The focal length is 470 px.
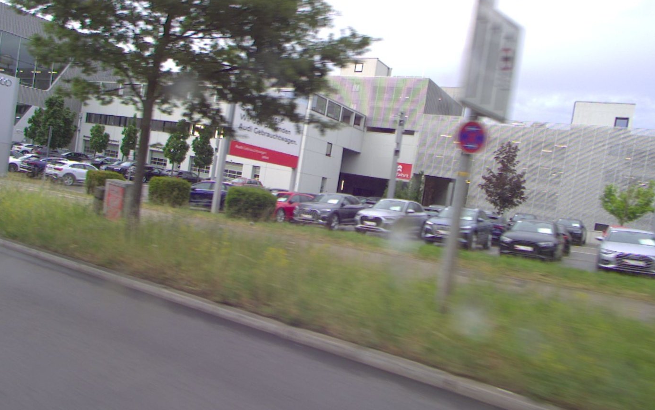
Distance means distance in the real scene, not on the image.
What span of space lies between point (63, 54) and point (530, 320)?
30.4ft

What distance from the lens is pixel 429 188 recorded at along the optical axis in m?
68.7

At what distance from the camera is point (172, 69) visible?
385 inches

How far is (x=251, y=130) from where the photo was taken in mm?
22862

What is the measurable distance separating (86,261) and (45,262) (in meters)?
0.81

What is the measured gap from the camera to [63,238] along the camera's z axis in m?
8.68

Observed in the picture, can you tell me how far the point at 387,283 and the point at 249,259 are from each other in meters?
2.19

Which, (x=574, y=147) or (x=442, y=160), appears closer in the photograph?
(x=574, y=147)

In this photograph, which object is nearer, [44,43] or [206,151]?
[44,43]

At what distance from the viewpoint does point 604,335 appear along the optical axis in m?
5.11

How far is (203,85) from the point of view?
30.8 feet

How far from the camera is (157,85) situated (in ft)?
30.2

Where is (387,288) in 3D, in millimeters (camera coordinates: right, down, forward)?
(833, 1126, 6564)

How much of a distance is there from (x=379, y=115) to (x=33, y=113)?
51.6m

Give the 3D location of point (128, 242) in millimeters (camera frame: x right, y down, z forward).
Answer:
(-3447, 615, 8058)

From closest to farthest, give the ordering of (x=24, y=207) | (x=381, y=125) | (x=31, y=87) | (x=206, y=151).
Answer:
(x=24, y=207) → (x=206, y=151) → (x=381, y=125) → (x=31, y=87)

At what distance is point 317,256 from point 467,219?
11.9 meters

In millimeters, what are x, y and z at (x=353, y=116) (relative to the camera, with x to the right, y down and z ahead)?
(3392, -11318, 62885)

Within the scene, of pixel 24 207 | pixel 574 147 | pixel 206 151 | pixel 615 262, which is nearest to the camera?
pixel 24 207

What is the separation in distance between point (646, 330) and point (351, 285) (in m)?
3.72

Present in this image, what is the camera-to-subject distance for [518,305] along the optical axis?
20.8 feet

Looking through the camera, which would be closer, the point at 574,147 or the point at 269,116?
the point at 269,116

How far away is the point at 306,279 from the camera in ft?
21.4
